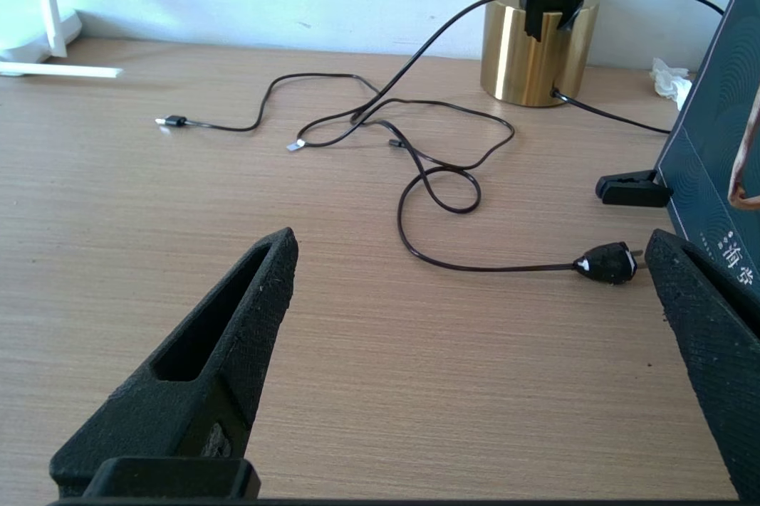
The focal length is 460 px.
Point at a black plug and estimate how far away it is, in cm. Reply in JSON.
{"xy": [607, 264], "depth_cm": 35.4}
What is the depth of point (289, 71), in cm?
59.3
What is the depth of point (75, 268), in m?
0.361
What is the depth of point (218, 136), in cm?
47.9
